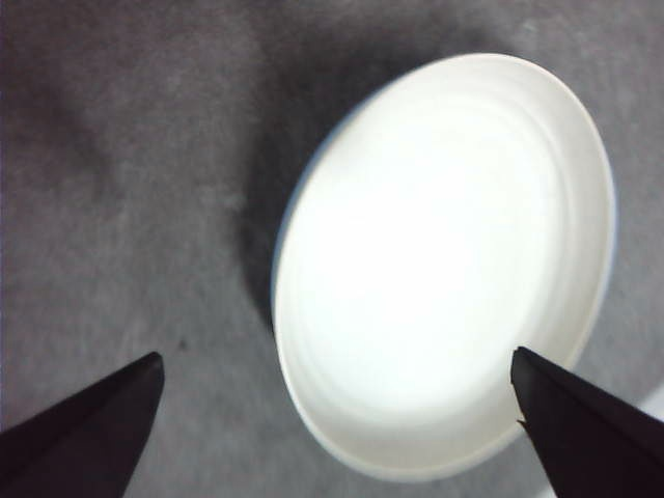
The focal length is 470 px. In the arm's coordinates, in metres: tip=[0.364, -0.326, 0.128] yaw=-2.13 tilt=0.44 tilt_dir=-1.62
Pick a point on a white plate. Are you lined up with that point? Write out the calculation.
White plate: at (448, 228)
Where the gripper would land: (258, 283)
Error right in the picture ≈ 0.097 m
Error up in the picture ≈ 0.022 m
Picture right, in the arm's axes = (cos(yaw), sin(yaw)) = (cos(-2.13), sin(-2.13)) = (-0.531, -0.848)
Picture up, in the arm's axes = (-sin(yaw), cos(yaw)) = (0.848, -0.531)
Move = error right × picture right + error up × picture up = 0.097 × (-0.531, -0.848) + 0.022 × (0.848, -0.531) = (-0.033, -0.094) m
New position = tip + move = (0.364, -0.326) + (-0.033, -0.094) = (0.331, -0.420) m
Length of the move = √((-0.033)² + (-0.094)²) = 0.100 m
Lined up (within 0.02 m)? 0.100 ≥ 0.02, so no
